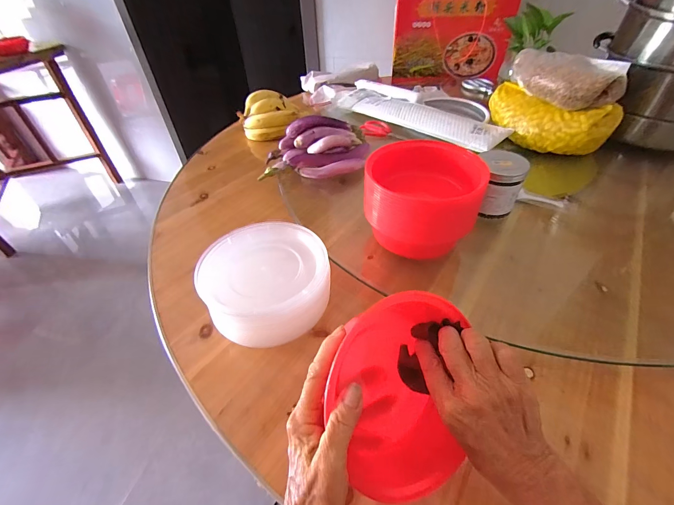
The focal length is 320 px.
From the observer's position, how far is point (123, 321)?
1538 mm

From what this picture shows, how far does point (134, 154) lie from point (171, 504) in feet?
7.732

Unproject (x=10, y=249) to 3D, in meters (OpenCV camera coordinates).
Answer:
(-2.002, -0.018, 1.941)

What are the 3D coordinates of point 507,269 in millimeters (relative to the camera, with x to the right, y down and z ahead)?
(275, 28, 512)

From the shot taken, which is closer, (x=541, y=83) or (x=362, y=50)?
(x=541, y=83)

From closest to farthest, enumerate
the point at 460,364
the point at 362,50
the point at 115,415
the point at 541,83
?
the point at 460,364 → the point at 541,83 → the point at 115,415 → the point at 362,50

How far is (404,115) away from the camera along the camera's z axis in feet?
2.731

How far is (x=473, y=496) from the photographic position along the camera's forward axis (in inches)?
12.01

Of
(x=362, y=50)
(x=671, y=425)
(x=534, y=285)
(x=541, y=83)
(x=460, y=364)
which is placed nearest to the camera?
(x=460, y=364)

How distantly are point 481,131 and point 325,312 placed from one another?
55.8 centimetres

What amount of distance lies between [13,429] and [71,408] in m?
0.174

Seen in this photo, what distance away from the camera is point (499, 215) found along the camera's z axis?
554 mm

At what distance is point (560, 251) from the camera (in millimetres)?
532

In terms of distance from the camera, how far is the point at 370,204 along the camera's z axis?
479mm

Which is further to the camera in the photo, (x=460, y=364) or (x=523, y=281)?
(x=523, y=281)

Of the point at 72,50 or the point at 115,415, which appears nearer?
the point at 115,415

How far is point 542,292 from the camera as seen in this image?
47.7 centimetres

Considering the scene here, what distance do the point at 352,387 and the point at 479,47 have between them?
1250 mm

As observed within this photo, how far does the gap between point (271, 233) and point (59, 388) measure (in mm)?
1414

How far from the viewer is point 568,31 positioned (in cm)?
139.5

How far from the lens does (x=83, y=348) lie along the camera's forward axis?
1496 millimetres

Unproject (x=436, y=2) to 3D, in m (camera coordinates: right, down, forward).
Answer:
(0.318, -0.801, 1.011)

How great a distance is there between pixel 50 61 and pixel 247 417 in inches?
101.85
